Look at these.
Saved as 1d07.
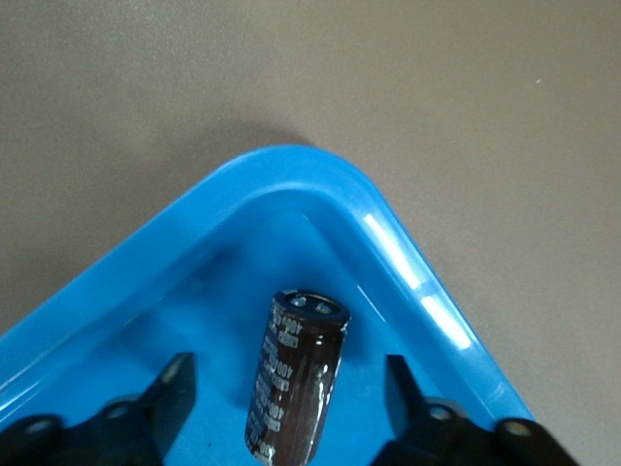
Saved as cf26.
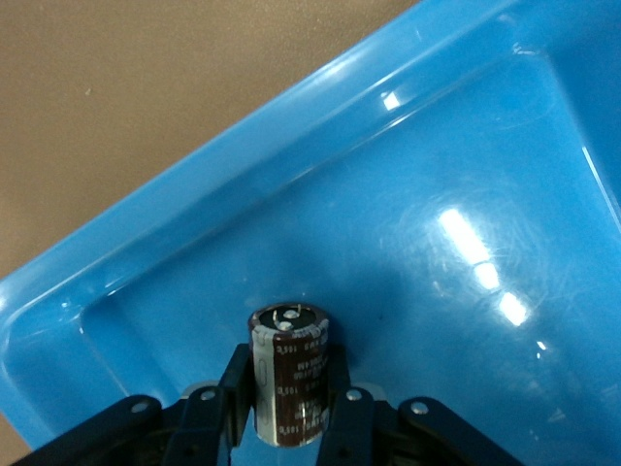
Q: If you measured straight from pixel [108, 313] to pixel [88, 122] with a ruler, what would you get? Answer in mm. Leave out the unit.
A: 80
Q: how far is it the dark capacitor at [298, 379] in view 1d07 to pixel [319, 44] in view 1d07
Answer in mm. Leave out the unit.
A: 119
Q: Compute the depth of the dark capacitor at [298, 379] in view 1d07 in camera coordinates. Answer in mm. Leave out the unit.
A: 128
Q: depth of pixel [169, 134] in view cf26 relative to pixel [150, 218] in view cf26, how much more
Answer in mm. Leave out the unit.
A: 25
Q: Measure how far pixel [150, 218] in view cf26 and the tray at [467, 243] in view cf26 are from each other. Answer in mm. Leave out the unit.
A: 113
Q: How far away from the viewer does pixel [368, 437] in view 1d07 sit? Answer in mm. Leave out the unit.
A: 173
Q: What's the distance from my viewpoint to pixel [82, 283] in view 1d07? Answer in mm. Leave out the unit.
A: 113
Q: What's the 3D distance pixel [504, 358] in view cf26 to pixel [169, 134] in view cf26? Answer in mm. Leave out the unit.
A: 160
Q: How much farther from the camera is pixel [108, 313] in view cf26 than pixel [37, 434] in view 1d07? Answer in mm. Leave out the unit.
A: 65
